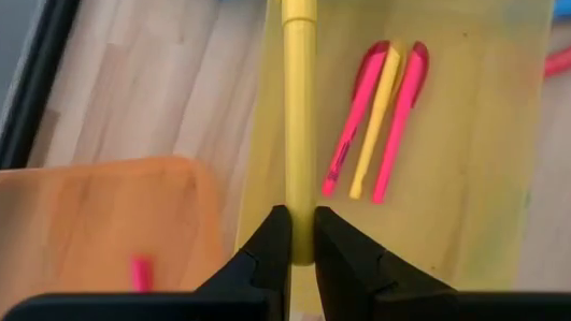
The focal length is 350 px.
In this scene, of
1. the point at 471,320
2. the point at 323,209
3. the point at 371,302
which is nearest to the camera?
the point at 471,320

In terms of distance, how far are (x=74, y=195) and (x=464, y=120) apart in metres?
0.35

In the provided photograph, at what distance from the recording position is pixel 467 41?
0.30 m

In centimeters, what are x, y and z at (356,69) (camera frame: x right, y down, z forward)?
(6.1, -7.9, 30.3)

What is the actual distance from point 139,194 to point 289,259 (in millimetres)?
272

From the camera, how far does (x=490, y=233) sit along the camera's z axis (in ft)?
0.97

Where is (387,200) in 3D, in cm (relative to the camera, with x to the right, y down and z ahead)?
(8.7, 3.4, 30.1)

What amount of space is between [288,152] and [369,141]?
19.9 cm

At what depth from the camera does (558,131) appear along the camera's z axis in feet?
0.96

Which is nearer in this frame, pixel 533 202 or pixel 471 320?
pixel 471 320

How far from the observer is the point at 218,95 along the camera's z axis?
1.029 ft

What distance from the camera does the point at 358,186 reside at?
294 millimetres

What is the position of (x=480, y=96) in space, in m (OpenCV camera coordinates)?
(0.163, -0.054, 0.297)

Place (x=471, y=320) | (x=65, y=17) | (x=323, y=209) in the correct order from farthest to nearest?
(x=65, y=17) → (x=323, y=209) → (x=471, y=320)

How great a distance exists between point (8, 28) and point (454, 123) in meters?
1.56

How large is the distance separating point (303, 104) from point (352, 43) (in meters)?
0.22

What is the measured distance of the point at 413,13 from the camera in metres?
0.30

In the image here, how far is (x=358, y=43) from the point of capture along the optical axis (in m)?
0.30

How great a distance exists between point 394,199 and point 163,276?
0.713ft

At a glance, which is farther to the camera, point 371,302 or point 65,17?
point 65,17

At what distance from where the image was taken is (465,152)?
297 mm

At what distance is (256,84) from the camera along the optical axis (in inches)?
12.25

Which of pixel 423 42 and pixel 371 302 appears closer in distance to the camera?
pixel 371 302
